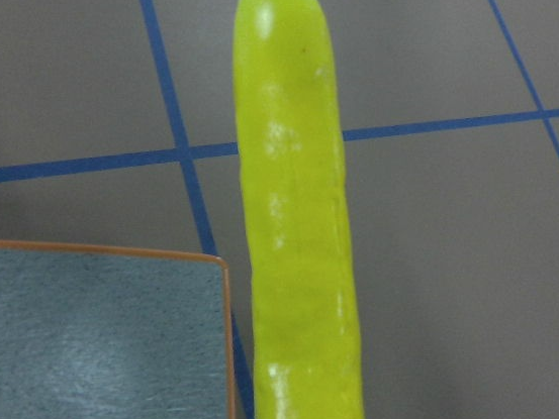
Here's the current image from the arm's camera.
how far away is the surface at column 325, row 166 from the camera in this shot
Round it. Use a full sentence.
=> The depth of the surface at column 325, row 166 is 15 centimetres.
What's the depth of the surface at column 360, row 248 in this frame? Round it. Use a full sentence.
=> The surface at column 360, row 248 sits 38 centimetres from the camera.
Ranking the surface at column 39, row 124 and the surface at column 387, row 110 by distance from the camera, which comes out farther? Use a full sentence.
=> For the surface at column 39, row 124 versus the surface at column 387, row 110, the deeper object is the surface at column 387, row 110.
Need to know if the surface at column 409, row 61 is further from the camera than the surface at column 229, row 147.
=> Yes.
